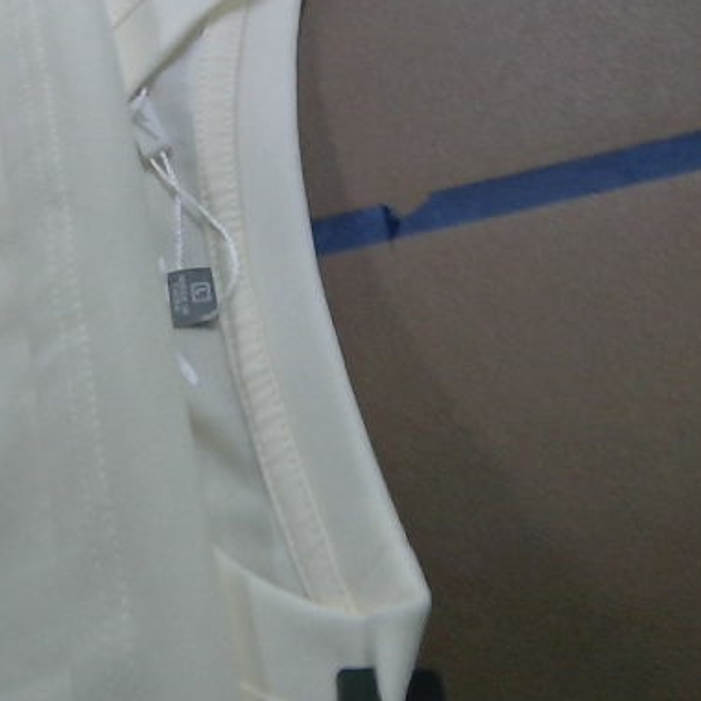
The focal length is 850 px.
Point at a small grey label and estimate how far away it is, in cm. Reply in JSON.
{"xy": [189, 299], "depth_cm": 20.5}
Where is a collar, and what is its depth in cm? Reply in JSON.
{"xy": [261, 355], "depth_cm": 19.4}
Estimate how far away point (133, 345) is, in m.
0.20
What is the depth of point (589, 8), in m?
0.22
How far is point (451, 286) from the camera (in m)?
0.20
